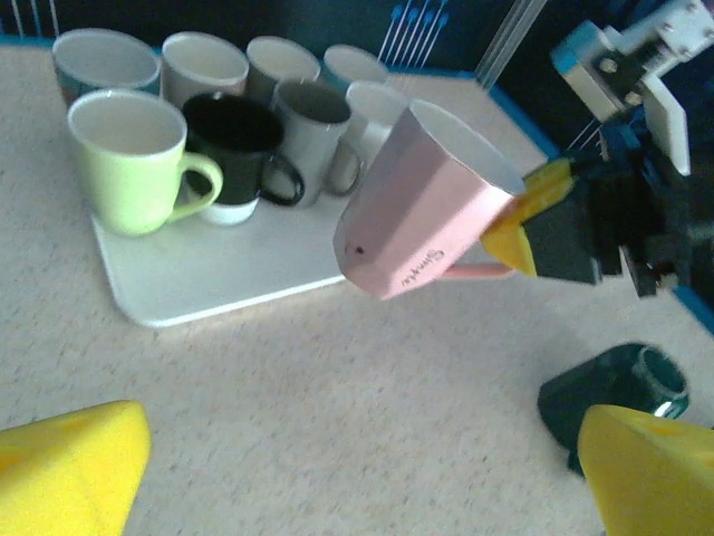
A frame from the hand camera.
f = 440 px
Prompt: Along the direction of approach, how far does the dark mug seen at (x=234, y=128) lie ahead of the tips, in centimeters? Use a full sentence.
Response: Measured along the approach axis, the fingertips are short of the dark mug seen at (x=234, y=128) by 36 centimeters.

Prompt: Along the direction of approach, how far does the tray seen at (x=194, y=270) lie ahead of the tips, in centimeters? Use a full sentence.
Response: Measured along the approach axis, the fingertips are short of the tray seen at (x=194, y=270) by 28 centimeters.

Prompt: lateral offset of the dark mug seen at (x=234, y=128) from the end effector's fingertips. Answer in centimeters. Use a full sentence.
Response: The left/right gap between the gripper fingers and the dark mug seen at (x=234, y=128) measures 13 centimeters to the left.

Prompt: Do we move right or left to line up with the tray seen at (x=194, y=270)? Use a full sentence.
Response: The tray seen at (x=194, y=270) is positioned to the gripper's left.

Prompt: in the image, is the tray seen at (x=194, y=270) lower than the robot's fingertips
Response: No.

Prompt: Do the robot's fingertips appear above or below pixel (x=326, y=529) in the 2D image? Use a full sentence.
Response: The robot's fingertips appear above pixel (x=326, y=529) in the 2D image.

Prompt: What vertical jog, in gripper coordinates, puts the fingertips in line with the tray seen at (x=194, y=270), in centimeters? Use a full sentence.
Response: The TCP, moving up or down in the gripper's own frame to center on the tray seen at (x=194, y=270), needs to go 11 centimeters down.

